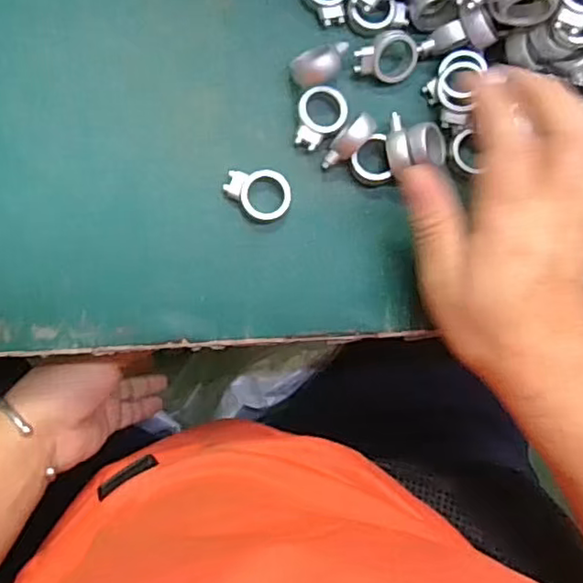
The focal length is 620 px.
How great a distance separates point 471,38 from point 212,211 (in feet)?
0.537

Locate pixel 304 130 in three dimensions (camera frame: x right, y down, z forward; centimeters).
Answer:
(0.7, -8.5, 32.0)

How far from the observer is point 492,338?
28.1cm

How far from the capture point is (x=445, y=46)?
32.7 cm

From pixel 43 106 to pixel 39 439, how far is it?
0.181m

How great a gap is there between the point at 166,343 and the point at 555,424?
185mm

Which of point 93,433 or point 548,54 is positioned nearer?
point 548,54

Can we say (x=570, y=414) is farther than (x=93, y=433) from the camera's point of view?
No

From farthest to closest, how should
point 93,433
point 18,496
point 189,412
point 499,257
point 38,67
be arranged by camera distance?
point 189,412 > point 93,433 > point 18,496 > point 38,67 > point 499,257

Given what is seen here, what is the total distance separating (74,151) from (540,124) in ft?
0.725

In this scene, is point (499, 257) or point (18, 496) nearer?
point (499, 257)

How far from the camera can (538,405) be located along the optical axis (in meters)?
0.285

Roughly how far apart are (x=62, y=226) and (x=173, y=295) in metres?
0.066

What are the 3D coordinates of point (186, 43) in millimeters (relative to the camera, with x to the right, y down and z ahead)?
(-56, -132, 319)

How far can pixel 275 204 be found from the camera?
1.041 ft

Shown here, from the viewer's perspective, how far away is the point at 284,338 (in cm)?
32.8

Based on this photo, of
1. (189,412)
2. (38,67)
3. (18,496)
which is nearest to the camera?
(38,67)

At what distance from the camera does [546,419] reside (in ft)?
0.939

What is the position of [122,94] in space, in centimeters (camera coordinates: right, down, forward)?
(-8.8, -10.3, 31.4)

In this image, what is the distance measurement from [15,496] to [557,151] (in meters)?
0.319

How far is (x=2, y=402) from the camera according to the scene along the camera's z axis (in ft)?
1.143

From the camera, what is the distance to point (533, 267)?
27.1cm

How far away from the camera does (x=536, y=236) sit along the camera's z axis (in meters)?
0.270
